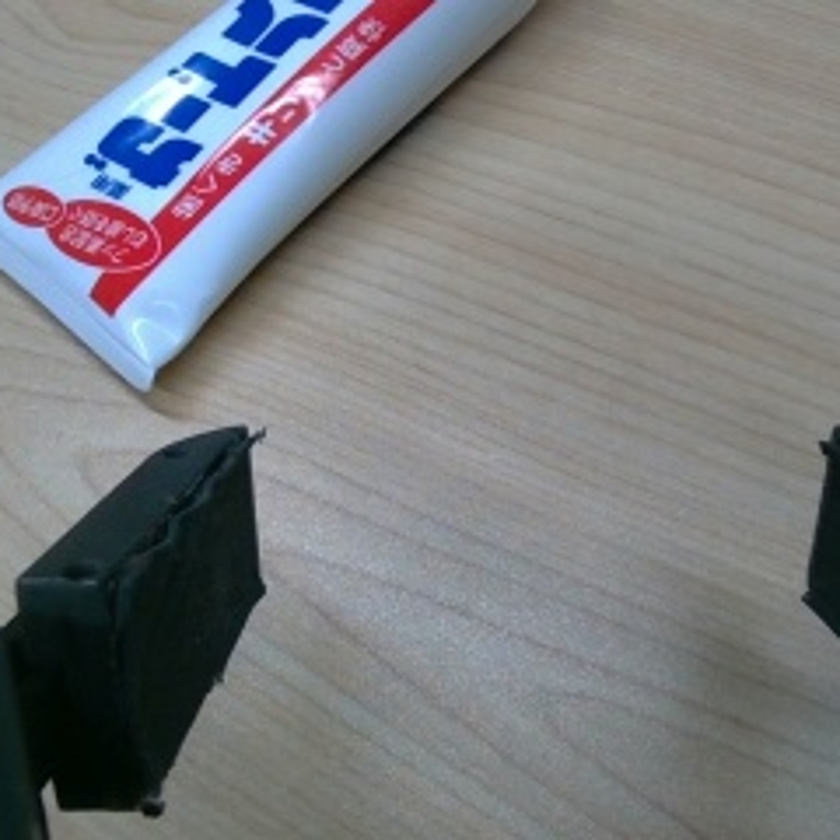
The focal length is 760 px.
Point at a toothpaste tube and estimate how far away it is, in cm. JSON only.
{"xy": [138, 218], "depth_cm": 13.8}
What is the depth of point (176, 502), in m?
0.073
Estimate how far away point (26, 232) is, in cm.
14.2
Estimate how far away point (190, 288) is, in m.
0.136
